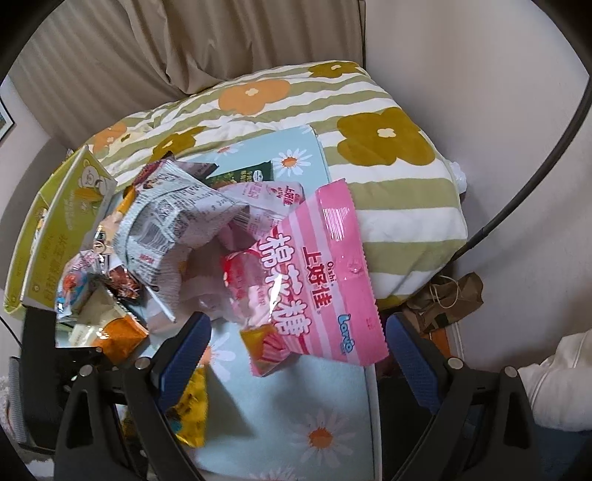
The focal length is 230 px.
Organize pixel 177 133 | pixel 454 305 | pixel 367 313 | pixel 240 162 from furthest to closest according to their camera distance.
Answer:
1. pixel 177 133
2. pixel 454 305
3. pixel 240 162
4. pixel 367 313

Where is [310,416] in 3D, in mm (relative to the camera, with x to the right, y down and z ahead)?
(12, 130, 146)

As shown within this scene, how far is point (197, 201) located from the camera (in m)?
0.16

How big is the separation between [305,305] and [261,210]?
0.10m

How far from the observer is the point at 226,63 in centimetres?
85.1

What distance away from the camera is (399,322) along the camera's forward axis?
3.82 inches

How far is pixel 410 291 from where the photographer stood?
0.48 metres

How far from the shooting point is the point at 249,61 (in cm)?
90.3

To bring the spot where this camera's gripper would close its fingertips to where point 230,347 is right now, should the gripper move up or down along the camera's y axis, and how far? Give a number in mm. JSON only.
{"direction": "down", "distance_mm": 49}

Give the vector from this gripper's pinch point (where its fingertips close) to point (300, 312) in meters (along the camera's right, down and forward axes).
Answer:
(0.002, 0.001, 0.011)

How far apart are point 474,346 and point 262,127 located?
1004 mm

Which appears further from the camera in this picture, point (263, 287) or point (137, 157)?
point (137, 157)

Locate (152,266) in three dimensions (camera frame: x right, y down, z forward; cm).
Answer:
(-10.0, 1.0, 13.7)

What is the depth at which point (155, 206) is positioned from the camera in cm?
14.3

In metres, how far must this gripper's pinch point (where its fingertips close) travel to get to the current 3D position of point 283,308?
0.01

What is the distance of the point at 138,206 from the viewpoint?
5.47 inches

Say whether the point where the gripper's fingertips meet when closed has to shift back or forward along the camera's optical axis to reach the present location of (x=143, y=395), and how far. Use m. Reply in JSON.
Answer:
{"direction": "back", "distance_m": 0.080}

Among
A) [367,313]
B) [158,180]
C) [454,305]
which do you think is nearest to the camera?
[367,313]

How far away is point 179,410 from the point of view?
0.420 feet

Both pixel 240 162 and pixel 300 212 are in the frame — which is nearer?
pixel 300 212

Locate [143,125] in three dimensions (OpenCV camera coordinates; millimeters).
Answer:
(-785, -656, 843)

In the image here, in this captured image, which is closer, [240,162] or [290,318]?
[290,318]

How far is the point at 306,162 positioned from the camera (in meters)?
0.27

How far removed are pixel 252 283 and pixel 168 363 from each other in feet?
0.28

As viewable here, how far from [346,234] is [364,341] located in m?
0.07

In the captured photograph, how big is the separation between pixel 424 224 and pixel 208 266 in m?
0.42
